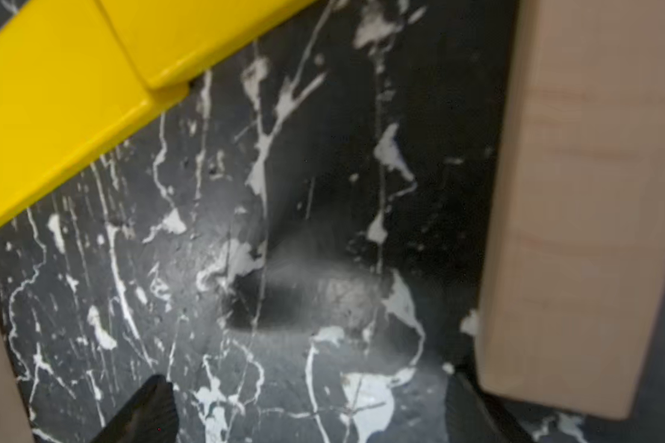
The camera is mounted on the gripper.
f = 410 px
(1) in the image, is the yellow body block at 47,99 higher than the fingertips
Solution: Yes.
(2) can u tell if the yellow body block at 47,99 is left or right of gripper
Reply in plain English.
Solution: The yellow body block at 47,99 is positioned to the gripper's left.
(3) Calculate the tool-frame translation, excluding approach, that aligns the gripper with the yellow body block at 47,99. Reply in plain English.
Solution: To center the yellow body block at 47,99 on the tool axis, the gripper moves 53 millimeters left and 63 millimeters up.
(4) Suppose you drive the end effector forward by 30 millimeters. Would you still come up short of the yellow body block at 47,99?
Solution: no
